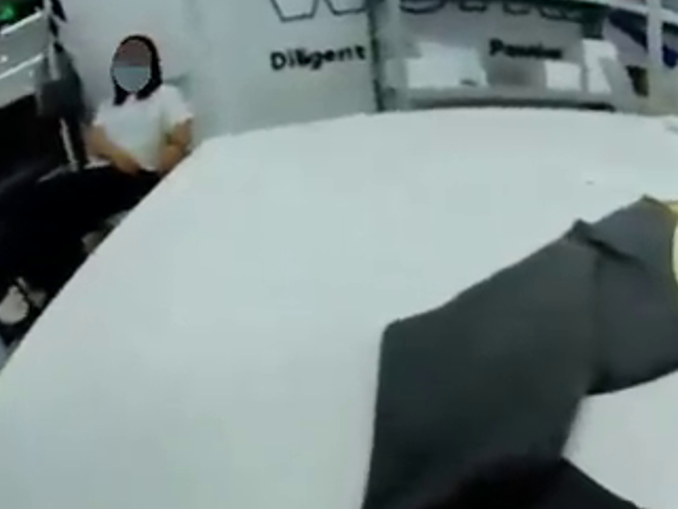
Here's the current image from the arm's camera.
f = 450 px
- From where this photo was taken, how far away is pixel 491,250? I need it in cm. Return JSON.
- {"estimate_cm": 28.4}
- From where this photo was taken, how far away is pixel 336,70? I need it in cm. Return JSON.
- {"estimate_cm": 244.1}
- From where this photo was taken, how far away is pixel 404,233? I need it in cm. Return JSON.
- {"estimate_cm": 32.2}
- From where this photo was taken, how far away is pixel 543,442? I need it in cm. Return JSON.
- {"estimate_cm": 12.7}
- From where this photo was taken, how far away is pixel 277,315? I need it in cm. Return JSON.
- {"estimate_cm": 24.0}
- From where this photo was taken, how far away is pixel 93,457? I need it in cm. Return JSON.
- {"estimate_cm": 15.5}
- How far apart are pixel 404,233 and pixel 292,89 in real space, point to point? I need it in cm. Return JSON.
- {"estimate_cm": 233.8}
